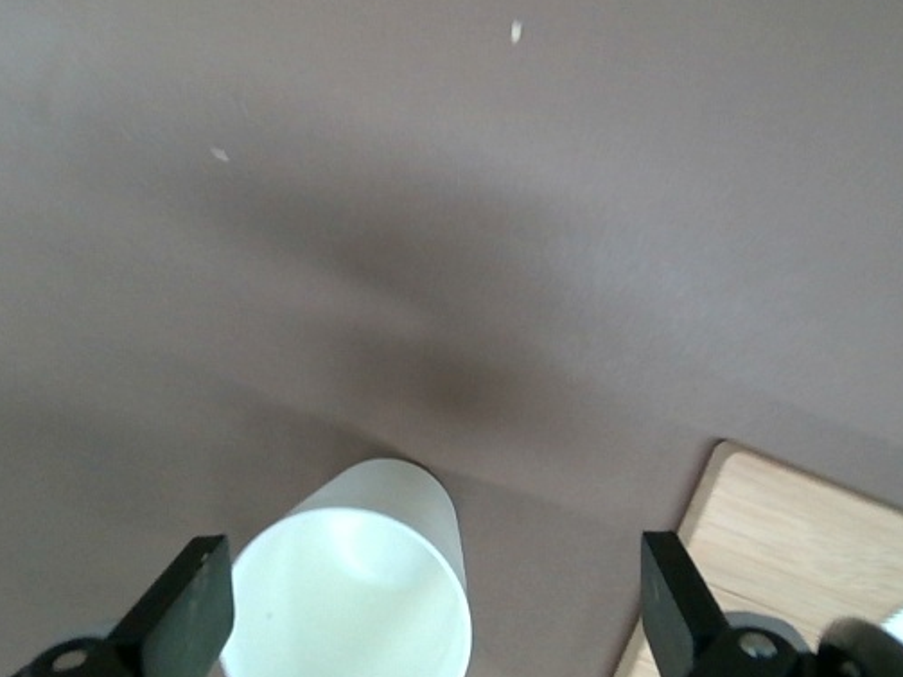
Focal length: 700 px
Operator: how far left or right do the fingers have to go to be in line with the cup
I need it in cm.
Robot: It comes to 2.2 cm to the left.
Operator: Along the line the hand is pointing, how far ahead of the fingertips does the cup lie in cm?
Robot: That'd be 7.7 cm.
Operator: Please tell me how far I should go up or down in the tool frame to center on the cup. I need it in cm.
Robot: Jog 7.3 cm down.
